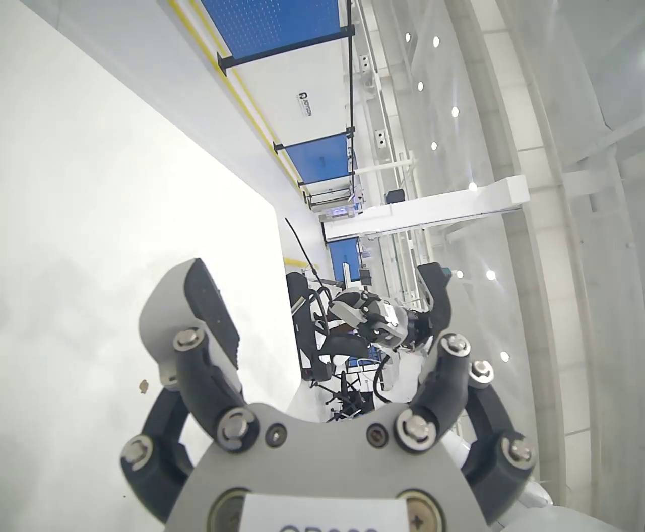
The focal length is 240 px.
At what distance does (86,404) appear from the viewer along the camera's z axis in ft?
0.603

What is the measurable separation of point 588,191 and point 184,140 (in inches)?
204.56

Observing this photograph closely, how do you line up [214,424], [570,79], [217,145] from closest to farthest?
[214,424]
[217,145]
[570,79]

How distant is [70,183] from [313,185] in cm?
497.4

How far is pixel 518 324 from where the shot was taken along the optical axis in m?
4.728

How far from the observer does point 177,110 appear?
1337mm

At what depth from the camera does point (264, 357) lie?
1.791 feet

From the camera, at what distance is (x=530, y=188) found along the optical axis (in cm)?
396.4

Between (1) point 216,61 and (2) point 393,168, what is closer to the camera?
(1) point 216,61

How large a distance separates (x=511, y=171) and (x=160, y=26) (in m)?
5.268

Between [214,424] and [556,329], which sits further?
[556,329]

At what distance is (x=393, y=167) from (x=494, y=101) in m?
2.164

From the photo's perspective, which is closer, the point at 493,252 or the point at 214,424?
the point at 214,424

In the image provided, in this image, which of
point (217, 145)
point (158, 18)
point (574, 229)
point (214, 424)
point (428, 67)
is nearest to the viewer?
point (214, 424)

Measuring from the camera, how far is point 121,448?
20.2 centimetres

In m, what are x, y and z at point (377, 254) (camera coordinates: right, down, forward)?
(1.370, -0.321, 6.732)

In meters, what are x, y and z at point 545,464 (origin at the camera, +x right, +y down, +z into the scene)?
(4.368, 4.002, 4.304)

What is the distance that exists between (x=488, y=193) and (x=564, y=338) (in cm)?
298.3

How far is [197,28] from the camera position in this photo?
5.366 feet

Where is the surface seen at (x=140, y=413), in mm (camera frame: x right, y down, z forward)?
(-189, 149, 230)

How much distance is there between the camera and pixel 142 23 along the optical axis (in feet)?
3.589

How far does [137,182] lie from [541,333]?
6142mm

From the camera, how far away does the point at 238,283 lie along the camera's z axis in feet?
1.613
